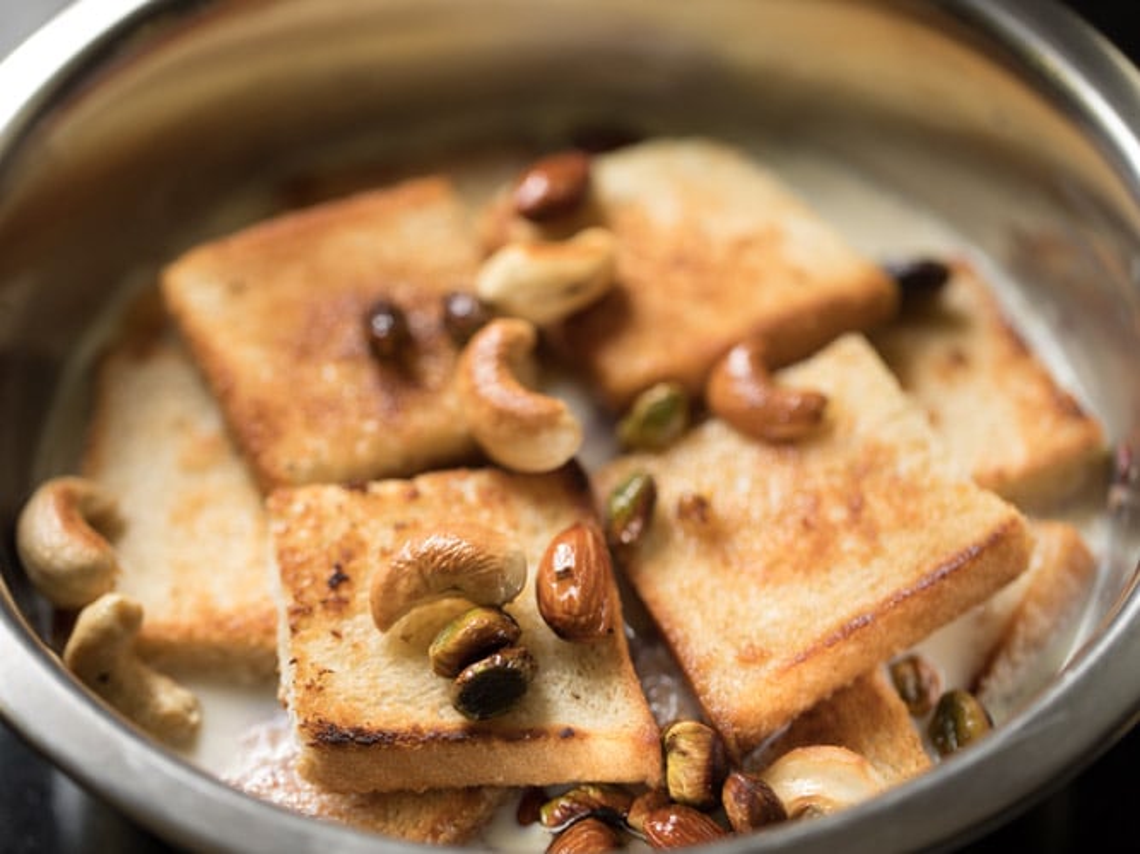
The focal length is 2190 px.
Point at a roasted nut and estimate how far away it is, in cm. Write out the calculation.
Location: (448, 573)
Edge pixels: (370, 591), (523, 554)
Size in the image = √((523 − 370)² + (591 − 554)²) = 157 px
Real size ≈ 2.5 cm
Distance from the camera = focal length × real size / size in the image = 2190 × 2.5 / 157 = 34.9 cm
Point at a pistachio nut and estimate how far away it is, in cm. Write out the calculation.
Location: (470, 639)
Edge pixels: (431, 661), (513, 617)
Size in the image = √((513 − 431)² + (661 − 617)²) = 93 px
Real size ≈ 1.5 cm
Distance from the camera = focal length × real size / size in the image = 2190 × 1.5 / 93 = 35.3 cm
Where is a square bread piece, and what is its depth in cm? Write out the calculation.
Location: (814, 547)
Edge pixels: (664, 636), (951, 465)
Size in the image = √((951 − 664)² + (636 − 465)²) = 334 px
Real size ≈ 5.7 cm
Distance from the camera = focal length × real size / size in the image = 2190 × 5.7 / 334 = 37.4 cm
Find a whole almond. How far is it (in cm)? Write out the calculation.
Location: (576, 584)
Edge pixels: (575, 525), (580, 641)
Size in the image = √((580 − 575)² + (641 − 525)²) = 116 px
Real size ≈ 1.9 cm
Distance from the camera = focal length × real size / size in the image = 2190 × 1.9 / 116 = 35.9 cm
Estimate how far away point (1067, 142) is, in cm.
40.7
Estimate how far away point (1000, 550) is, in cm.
36.8
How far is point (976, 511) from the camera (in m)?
0.371
